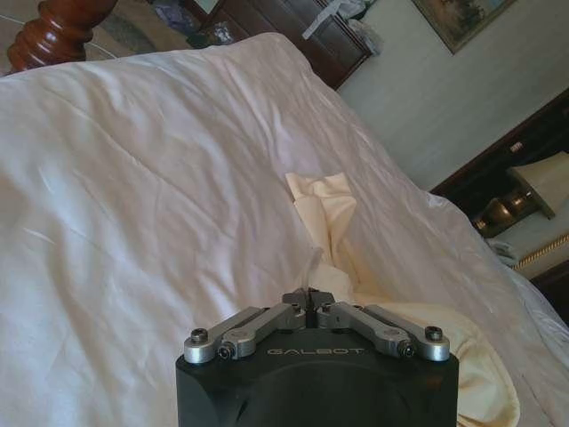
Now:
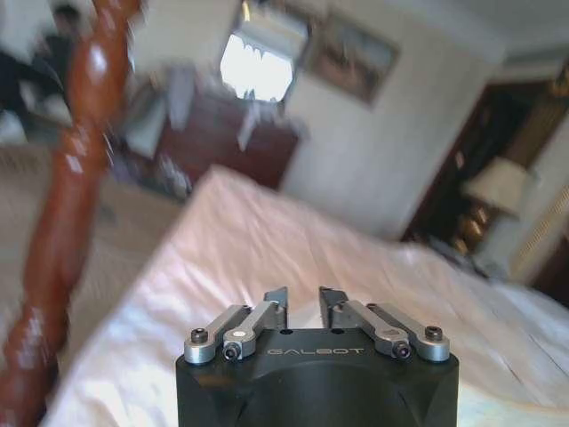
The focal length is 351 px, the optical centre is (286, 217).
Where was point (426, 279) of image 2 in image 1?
[442, 224]
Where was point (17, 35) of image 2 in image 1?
out of view
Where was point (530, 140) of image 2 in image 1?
out of view
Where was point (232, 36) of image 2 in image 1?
out of view
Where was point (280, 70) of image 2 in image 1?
out of view
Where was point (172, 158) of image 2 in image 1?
[230, 23]
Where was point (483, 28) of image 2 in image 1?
out of view
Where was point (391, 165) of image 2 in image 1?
[445, 123]
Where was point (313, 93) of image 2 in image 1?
[401, 12]
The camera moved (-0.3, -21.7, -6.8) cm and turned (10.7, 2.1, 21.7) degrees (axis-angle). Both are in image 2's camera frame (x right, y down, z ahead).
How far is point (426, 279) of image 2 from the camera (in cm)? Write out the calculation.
Same point in image 1: (442, 224)
Lens distortion: small
With the camera's turn undone = (442, 224) rotated by (-10.7, -2.1, -21.7) degrees = (432, 232)
Shift in y = 232 − 279 = -47 px
Pixels from centre = 232 − 217 = 15 px
Depth = (focal length × move down − pixels from centre × move ahead) ÷ shift = (351 × (-21.7) − 15 × (-6.8)) ÷ (-47) = (-7616.7 − (-102)) ÷ (-47) = -7514.7 ÷ (-47) = 159.9 cm
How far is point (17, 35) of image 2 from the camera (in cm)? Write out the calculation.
Same point in image 1: out of view, so can't triangulate
Depth ≈ 305.4 cm
